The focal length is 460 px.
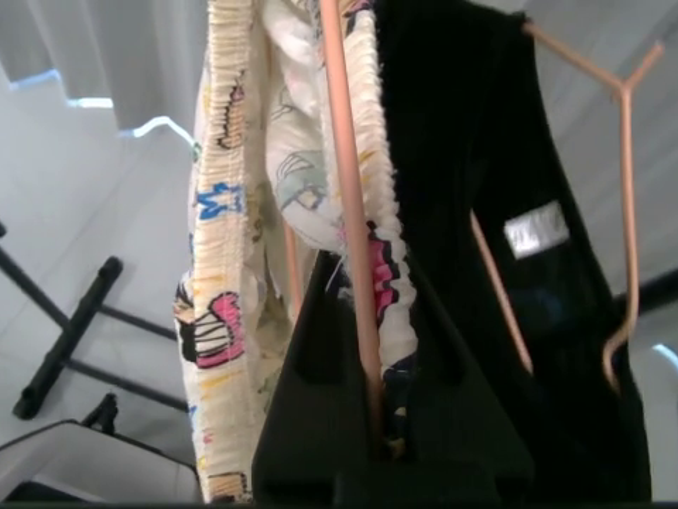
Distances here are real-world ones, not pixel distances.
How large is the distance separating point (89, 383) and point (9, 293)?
30.3 cm

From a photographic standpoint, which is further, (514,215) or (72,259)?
(72,259)

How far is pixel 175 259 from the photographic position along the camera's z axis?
1.196 meters

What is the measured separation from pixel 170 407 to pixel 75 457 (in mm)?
303

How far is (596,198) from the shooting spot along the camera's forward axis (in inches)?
38.18

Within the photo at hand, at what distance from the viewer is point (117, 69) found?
1154 millimetres

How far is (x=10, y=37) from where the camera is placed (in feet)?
3.922

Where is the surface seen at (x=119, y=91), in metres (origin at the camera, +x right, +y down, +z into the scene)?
(-0.591, -0.439, 1.207)

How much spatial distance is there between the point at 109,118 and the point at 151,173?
226 millimetres

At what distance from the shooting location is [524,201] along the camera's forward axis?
0.270 metres

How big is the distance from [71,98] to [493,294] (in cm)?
142.1

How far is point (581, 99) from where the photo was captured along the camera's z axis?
828mm

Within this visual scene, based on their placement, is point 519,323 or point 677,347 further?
point 677,347

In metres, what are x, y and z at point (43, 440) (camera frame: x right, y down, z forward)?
(-0.490, 0.308, 0.735)

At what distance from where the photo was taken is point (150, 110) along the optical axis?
4.214ft

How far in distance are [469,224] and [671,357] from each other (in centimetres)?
139.1

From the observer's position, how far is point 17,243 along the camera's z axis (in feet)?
3.661

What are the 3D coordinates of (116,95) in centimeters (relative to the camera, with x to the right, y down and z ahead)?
(-60.2, -43.0, 121.4)

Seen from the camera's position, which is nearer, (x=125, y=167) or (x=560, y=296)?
(x=560, y=296)

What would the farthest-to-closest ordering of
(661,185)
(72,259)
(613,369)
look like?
1. (72,259)
2. (661,185)
3. (613,369)

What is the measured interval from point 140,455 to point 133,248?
23.18 inches

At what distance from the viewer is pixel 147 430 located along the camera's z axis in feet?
3.300

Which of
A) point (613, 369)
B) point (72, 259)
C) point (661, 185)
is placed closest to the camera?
point (613, 369)
